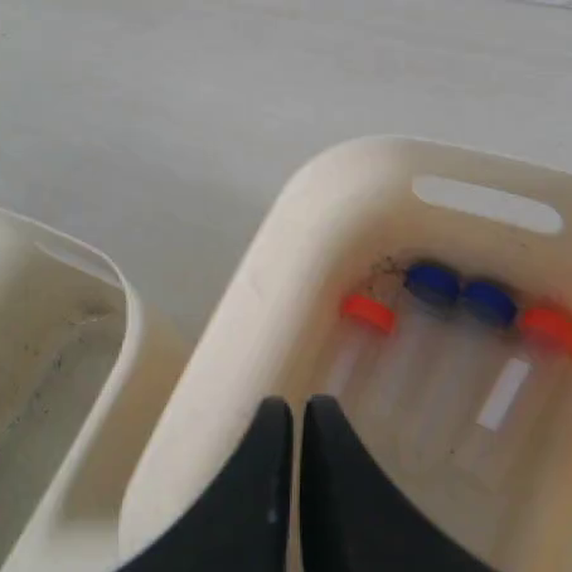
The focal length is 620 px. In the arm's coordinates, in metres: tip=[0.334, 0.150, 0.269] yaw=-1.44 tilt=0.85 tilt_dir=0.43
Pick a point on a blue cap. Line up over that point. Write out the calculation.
Blue cap: at (484, 299)
Spot straight below the gripper: (439, 531)
Error right in the image ≈ 0.040 m
Error up in the image ≈ 0.132 m
Image right, in the arm's axes = (cos(yaw), sin(yaw)) = (cos(-1.44), sin(-1.44)) = (0.130, -0.991)
Image up, in the arm's axes = (-sin(yaw), cos(yaw)) = (0.991, 0.130)
Move = error right * image right + error up * image up = 0.040 * (0.130, -0.991) + 0.132 * (0.991, 0.130) = (0.136, -0.022) m
Goal = tip + move = (0.334, 0.150) + (0.136, -0.022) = (0.470, 0.128) m
Distance to move = sqrt(0.136^2 + (-0.022)^2) = 0.138 m
Lined up already (within 0.02 m)? 0.138 >= 0.02, so no
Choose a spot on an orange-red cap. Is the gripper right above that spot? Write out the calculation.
Orange-red cap: at (360, 308)
Spot straight below the gripper: (439, 531)
Error right in the image ≈ -0.038 m
Error up in the image ≈ 0.134 m
Image right, in the arm's axes = (cos(yaw), sin(yaw)) = (cos(-1.44), sin(-1.44)) = (0.130, -0.991)
Image up, in the arm's axes = (-sin(yaw), cos(yaw)) = (0.991, 0.130)
Move = error right * image right + error up * image up = -0.038 * (0.130, -0.991) + 0.134 * (0.991, 0.130) = (0.128, 0.055) m
Goal = tip + move = (0.334, 0.150) + (0.128, 0.055) = (0.462, 0.205) m
Distance to move = sqrt(0.128^2 + 0.055^2) = 0.139 m
Lined up (within 0.02 m)? 0.139 >= 0.02, so no
